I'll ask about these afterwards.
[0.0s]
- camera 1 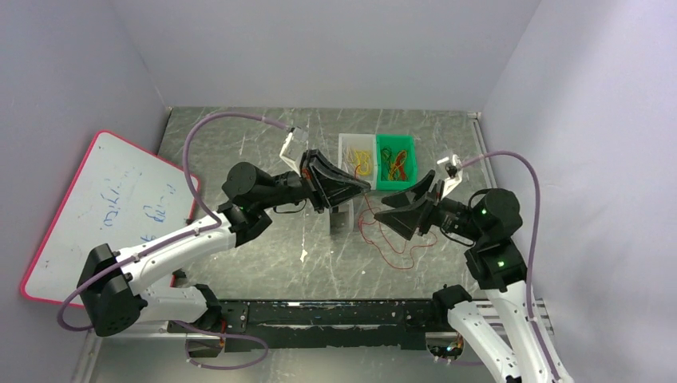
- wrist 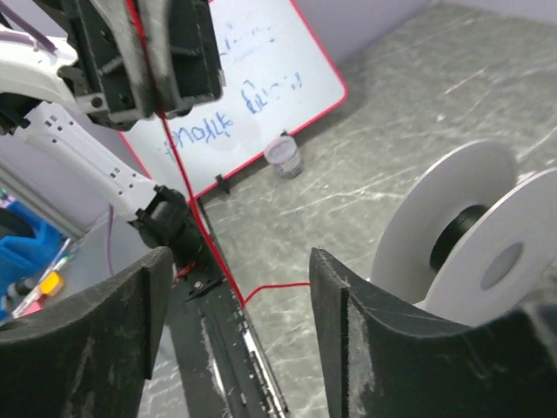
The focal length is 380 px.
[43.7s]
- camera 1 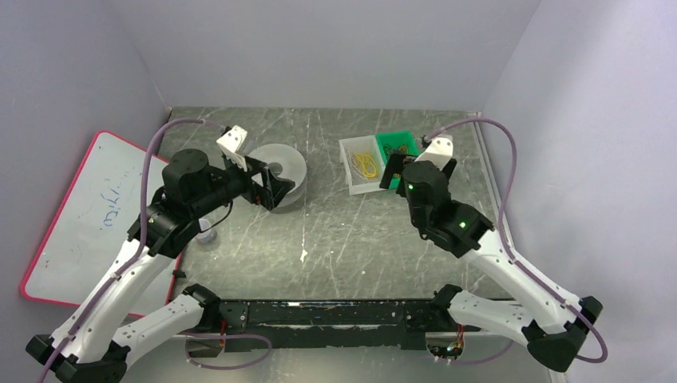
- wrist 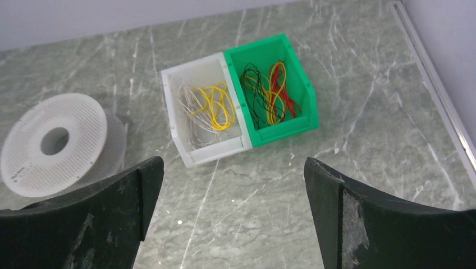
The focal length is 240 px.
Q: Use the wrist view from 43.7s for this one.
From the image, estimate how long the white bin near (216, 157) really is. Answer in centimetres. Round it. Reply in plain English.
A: My estimate is 19 centimeters.
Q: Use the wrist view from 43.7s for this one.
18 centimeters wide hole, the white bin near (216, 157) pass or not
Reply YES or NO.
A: YES
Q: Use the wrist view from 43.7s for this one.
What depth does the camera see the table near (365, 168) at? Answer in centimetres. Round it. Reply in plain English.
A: It's about 41 centimeters away.
